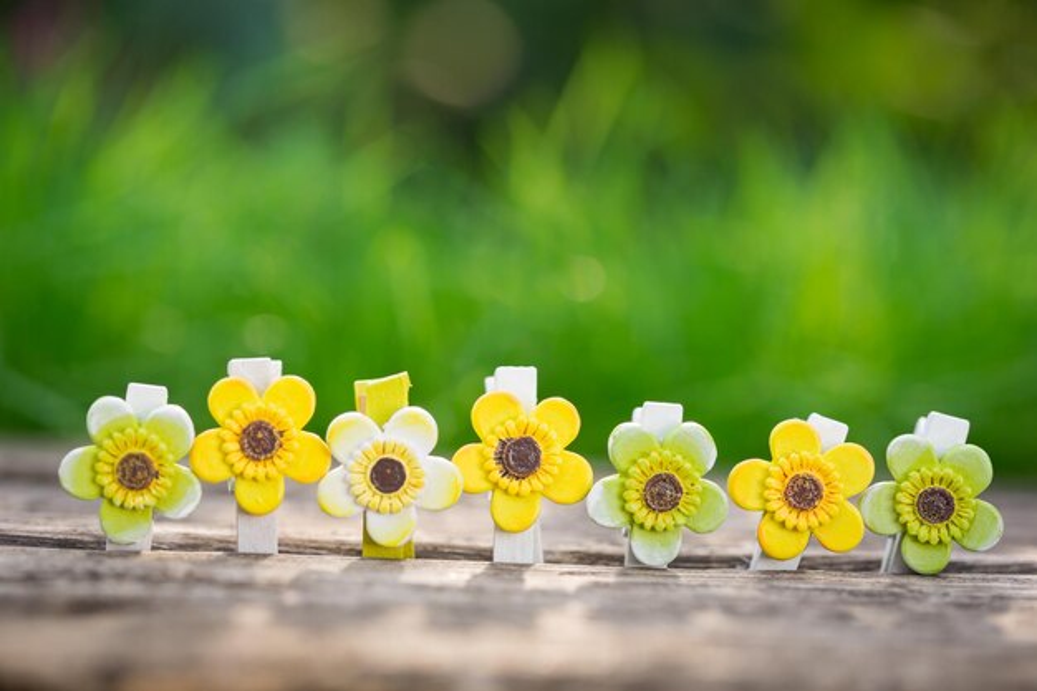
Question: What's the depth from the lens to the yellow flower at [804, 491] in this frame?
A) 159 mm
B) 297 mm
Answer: B) 297 mm

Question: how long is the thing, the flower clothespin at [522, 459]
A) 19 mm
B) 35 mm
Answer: B) 35 mm

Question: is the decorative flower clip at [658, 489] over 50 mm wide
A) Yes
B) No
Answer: B) No

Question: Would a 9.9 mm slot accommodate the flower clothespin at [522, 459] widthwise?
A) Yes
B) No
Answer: B) No

